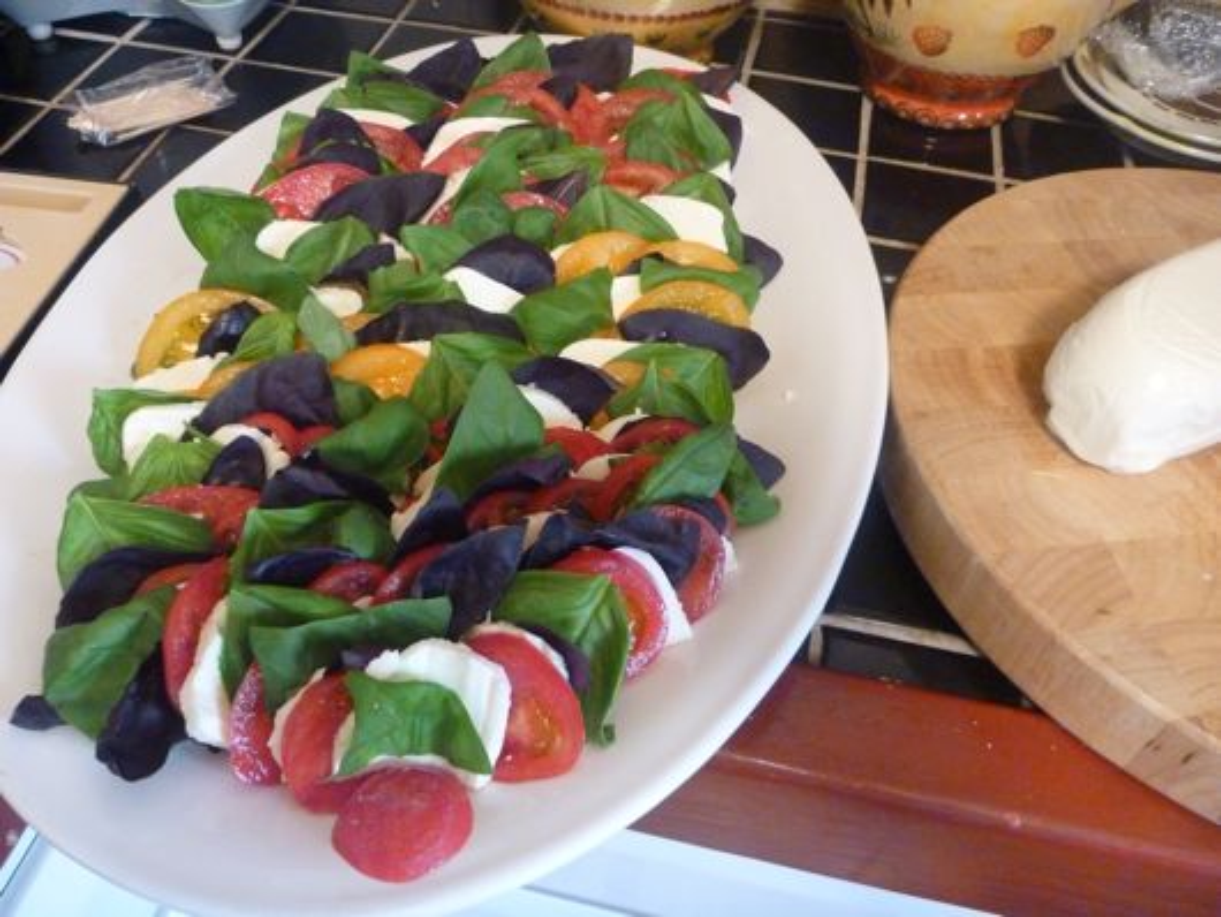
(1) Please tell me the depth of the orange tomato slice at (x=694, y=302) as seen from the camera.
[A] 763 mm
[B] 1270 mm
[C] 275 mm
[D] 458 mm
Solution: A
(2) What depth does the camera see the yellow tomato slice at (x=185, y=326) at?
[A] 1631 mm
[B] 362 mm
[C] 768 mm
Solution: C
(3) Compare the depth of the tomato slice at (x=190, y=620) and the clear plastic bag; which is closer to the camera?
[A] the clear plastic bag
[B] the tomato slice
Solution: B
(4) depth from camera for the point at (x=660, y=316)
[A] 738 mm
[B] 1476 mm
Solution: A
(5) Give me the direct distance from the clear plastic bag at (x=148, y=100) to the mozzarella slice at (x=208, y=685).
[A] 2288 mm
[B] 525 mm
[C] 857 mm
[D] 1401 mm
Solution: B
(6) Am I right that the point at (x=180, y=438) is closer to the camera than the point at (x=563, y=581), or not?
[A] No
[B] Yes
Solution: A
